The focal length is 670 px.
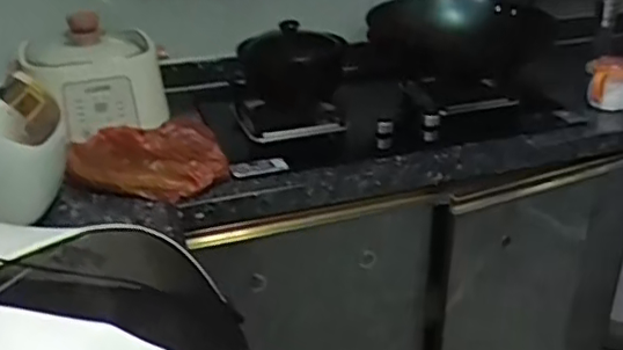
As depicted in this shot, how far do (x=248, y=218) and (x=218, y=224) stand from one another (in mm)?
53

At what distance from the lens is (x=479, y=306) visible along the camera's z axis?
148.0 centimetres

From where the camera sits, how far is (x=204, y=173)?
111.2 centimetres

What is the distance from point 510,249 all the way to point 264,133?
1.875 ft

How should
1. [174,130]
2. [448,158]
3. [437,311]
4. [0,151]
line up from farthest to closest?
[437,311] → [448,158] → [174,130] → [0,151]

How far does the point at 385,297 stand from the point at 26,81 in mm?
778

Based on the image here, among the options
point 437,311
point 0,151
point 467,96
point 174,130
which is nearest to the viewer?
point 0,151

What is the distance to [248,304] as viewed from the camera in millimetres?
1258

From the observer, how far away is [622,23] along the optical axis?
155.6 cm

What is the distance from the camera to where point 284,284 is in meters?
1.260

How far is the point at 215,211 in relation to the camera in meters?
1.115

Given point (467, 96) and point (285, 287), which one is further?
point (467, 96)

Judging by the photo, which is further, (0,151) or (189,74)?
(189,74)

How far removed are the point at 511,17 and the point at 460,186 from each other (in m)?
0.394

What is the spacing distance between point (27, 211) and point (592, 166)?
1.048m

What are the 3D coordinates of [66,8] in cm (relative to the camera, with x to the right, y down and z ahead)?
(-48.8, -33.1, 132.7)

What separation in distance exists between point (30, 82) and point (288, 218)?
469 mm

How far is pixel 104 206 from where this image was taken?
110.1cm

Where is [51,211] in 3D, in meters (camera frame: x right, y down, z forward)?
(-0.425, 0.060, 1.090)

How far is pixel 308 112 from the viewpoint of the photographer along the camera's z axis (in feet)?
4.304

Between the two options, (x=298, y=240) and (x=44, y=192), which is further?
(x=298, y=240)

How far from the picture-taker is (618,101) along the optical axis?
1.398 meters

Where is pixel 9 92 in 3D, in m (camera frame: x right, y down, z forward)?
(-0.455, -0.125, 1.005)
